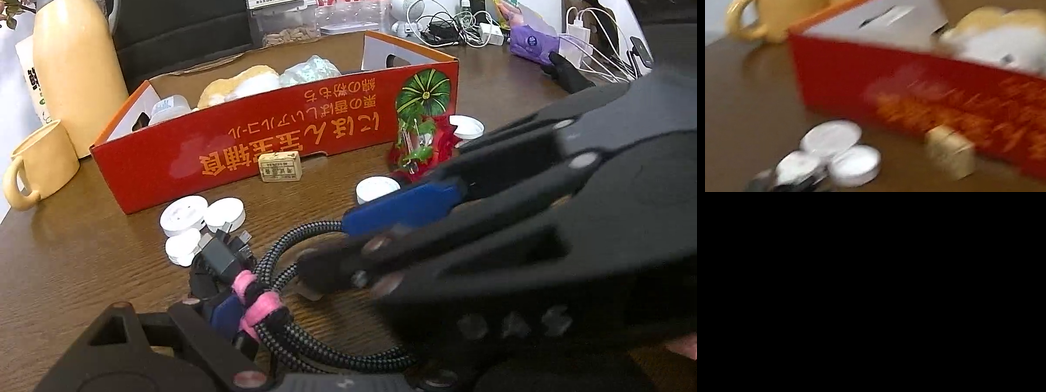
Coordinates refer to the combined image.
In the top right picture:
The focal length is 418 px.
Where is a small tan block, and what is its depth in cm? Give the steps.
Position in the image: (952, 149)
Edges: (927, 131), (973, 169)
Apparent span = sqrt((973 - 927)^2 + (169 - 131)^2) = 60 px
True span: about 3.8 cm
Distance from the camera = focal length * true span / apparent span = 418 * 3.8 / 60 = 26.5 cm
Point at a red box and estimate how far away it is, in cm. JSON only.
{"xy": [991, 110], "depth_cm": 23.0}
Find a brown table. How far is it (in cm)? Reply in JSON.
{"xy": [711, 110], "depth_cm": 39.4}
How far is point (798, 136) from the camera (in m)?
0.32
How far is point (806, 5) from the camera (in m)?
0.51
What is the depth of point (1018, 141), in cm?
22.8
